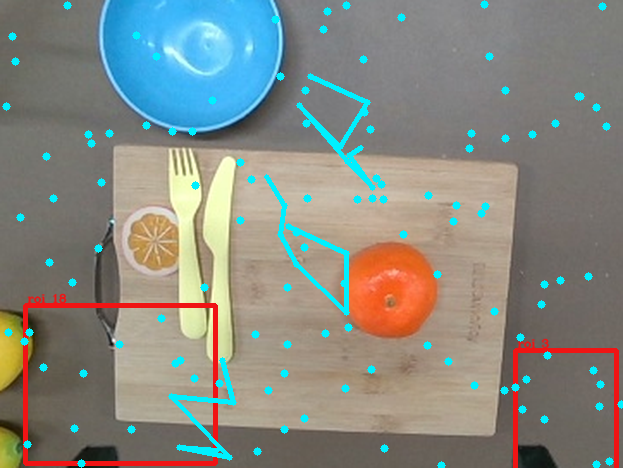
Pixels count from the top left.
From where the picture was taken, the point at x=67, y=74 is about 55.1 centimeters away.
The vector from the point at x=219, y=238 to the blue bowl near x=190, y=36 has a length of 16.2 centimeters.
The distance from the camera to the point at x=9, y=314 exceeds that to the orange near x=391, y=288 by 9.5 centimeters.
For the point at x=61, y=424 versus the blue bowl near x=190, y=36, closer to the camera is the blue bowl near x=190, y=36.
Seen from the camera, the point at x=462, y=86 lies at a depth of 53.5 centimeters.
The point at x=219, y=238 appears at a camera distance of 55.2 centimeters.
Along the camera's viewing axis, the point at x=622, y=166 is 53.8 centimeters out.
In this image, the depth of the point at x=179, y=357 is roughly 57.6 centimeters.
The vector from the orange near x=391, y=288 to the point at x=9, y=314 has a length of 33.2 centimeters.
